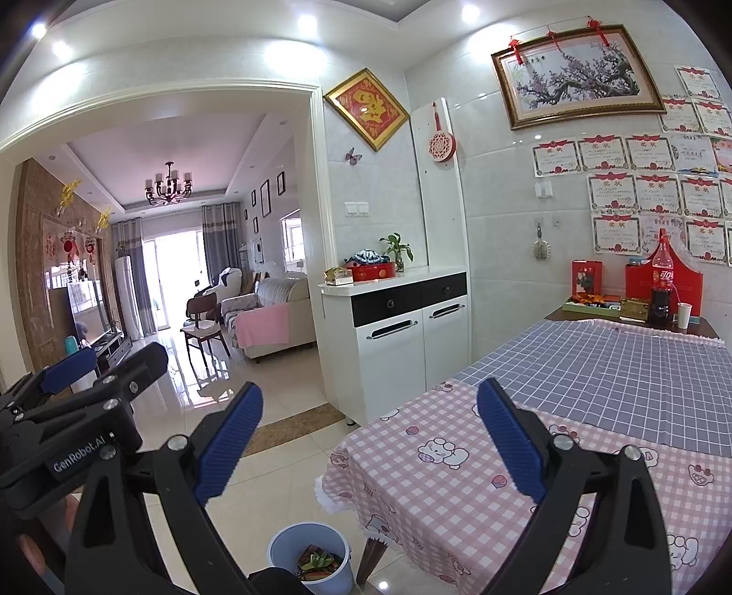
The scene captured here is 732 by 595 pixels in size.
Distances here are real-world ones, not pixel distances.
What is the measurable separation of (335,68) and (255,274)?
4017 mm

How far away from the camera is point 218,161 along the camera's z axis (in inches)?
133.34

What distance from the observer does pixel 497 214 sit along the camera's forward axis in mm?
1496

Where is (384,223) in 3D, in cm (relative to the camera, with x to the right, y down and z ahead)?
(10.0, -53.1, 174.3)

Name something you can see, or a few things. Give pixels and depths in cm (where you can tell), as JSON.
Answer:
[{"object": "blue checked cloth", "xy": [617, 366]}, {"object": "bin", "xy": [307, 551]}, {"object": "white cup", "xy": [683, 315]}, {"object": "pink checked cloth", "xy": [480, 475], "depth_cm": 32.7}, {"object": "cola bottle", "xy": [664, 284]}]

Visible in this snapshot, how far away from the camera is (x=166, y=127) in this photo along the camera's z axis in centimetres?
202.2

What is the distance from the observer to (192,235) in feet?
16.794

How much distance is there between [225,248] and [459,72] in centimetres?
563.9

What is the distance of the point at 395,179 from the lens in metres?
1.766

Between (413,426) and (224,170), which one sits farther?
(224,170)

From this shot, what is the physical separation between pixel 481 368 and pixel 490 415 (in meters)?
0.616

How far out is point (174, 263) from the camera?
16.158ft

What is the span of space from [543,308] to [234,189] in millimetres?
5320

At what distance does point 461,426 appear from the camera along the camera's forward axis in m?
0.452

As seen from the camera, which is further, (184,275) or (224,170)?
(184,275)

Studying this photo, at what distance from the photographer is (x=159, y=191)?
2.773 metres

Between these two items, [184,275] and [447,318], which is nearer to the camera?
[447,318]

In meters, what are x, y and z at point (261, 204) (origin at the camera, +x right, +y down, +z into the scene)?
(-1.743, -1.674, 4.180)
